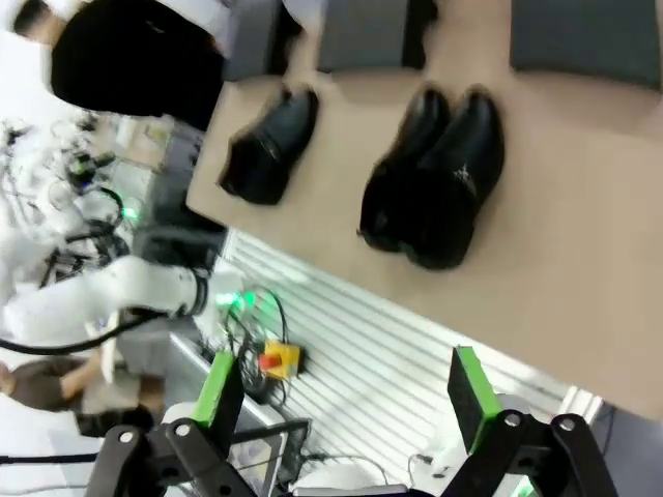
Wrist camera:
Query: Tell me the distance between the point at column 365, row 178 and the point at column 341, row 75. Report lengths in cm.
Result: 25.3 cm
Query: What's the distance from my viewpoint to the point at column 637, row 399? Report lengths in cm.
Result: 30.6 cm
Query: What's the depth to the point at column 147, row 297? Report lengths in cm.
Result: 79.8 cm
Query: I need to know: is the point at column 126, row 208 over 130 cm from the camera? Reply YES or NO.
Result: YES
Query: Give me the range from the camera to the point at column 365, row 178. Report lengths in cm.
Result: 62.8 cm
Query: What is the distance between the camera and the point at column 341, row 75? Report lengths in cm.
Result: 70.7 cm
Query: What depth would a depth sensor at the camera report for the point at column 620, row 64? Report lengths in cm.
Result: 30.4 cm
